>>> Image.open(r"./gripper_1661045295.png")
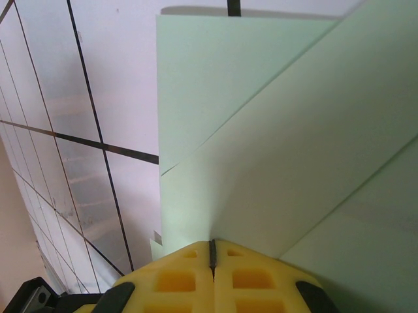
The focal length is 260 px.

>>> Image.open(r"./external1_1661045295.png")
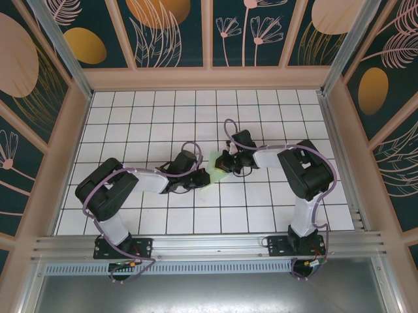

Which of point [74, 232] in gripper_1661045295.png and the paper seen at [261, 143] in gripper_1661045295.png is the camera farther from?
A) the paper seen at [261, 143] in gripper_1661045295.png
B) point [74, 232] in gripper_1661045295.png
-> B) point [74, 232] in gripper_1661045295.png
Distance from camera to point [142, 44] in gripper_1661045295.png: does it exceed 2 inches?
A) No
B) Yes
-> B) Yes
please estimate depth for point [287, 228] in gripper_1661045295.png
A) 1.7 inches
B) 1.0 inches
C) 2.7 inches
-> C) 2.7 inches
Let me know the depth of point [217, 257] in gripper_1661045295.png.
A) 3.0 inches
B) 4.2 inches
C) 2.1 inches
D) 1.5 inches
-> A) 3.0 inches
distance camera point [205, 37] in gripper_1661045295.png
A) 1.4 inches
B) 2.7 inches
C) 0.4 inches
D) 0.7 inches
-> B) 2.7 inches
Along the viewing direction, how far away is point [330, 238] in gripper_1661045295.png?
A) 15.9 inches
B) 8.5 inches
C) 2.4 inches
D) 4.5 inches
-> C) 2.4 inches
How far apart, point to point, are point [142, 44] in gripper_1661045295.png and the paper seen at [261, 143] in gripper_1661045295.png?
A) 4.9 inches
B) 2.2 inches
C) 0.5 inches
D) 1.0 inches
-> B) 2.2 inches
